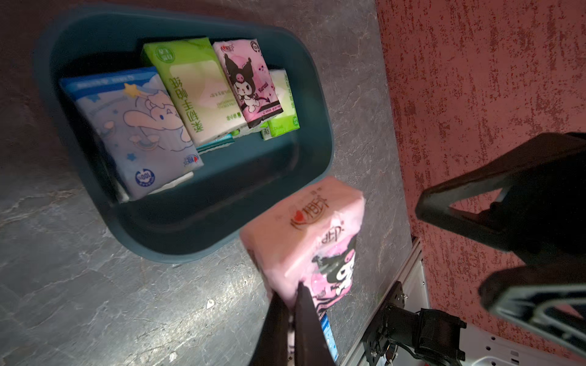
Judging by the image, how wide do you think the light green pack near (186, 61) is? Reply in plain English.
I'd put it at 1.9 inches.
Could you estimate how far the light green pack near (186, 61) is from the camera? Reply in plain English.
That's 6.3 inches.
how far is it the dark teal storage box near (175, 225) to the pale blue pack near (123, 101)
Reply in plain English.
It's about 4.3 inches.
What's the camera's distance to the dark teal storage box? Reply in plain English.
7.7 inches, roughly.
